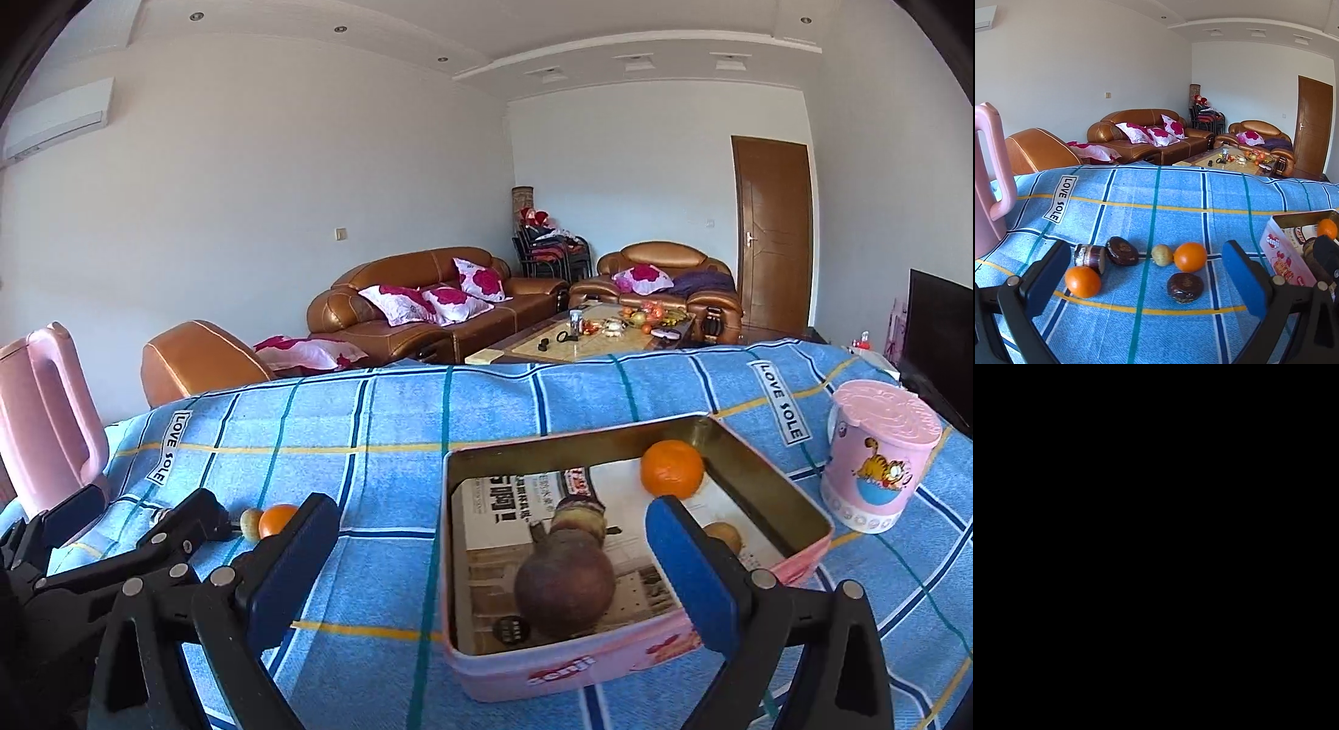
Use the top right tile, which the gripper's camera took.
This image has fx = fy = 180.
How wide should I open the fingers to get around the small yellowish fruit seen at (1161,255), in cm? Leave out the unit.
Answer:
2.4
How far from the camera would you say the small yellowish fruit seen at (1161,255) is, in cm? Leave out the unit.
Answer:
19.6
